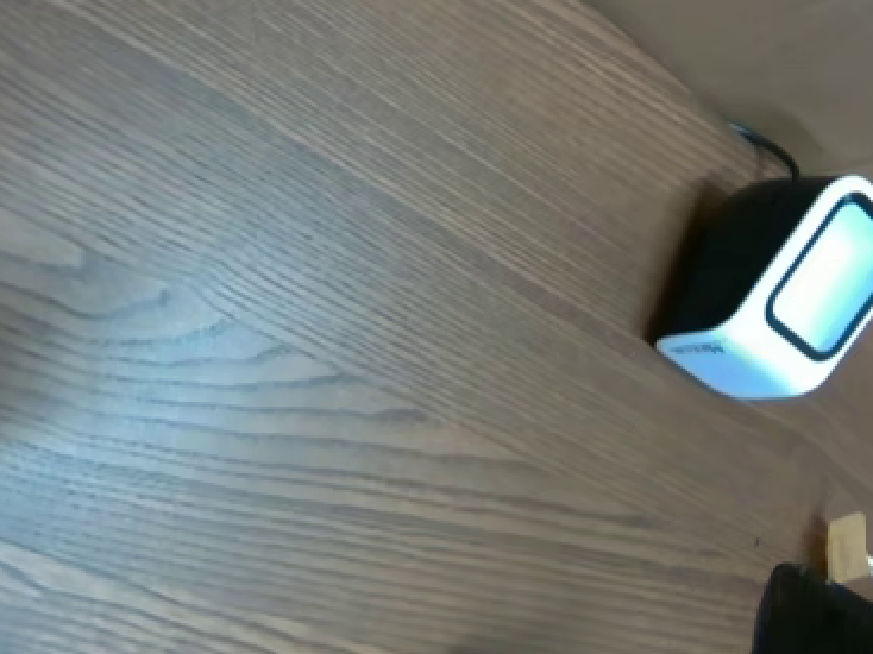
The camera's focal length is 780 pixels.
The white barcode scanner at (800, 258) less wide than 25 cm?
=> yes
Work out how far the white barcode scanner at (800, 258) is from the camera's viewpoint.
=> 41.3 cm
